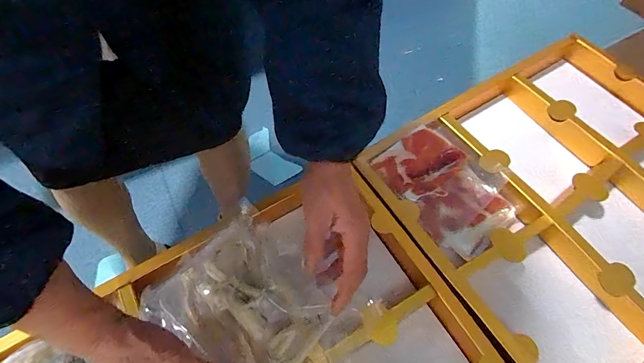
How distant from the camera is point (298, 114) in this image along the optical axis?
13.77 inches

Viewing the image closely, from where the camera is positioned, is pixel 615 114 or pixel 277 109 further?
pixel 615 114

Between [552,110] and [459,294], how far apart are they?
0.322 meters

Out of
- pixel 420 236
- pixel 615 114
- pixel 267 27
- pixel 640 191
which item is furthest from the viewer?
pixel 615 114

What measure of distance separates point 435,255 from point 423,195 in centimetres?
8.0

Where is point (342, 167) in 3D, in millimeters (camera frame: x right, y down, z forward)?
(20, -13, 349)

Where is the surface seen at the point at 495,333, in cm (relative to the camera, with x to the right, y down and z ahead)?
(18.0, 15.8, 37.5)

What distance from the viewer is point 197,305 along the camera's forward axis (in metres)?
0.368

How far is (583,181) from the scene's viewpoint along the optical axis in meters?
0.476

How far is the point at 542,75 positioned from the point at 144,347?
748 millimetres

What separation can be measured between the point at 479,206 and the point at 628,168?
207 millimetres

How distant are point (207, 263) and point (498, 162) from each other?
38.6cm

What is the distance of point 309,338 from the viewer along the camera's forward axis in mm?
350

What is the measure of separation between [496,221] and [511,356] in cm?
16.8

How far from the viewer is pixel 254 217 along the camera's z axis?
0.423 metres

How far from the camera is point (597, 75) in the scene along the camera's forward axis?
608mm

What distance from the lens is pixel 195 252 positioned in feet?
1.353

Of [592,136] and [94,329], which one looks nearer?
[94,329]

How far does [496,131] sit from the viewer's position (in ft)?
1.969

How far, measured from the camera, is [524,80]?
0.557 meters

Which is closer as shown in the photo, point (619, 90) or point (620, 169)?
point (620, 169)

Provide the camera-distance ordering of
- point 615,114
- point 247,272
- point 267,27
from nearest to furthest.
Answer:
1. point 267,27
2. point 247,272
3. point 615,114

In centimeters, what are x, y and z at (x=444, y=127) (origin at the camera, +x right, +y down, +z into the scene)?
(17.3, -7.6, 51.0)
